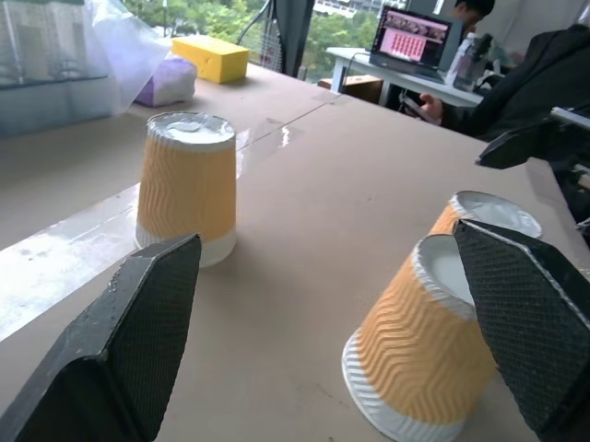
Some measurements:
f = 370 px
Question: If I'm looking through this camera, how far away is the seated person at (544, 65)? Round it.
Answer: around 35 in

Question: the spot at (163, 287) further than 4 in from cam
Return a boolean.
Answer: false

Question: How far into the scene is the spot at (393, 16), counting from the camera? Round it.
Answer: around 55 in

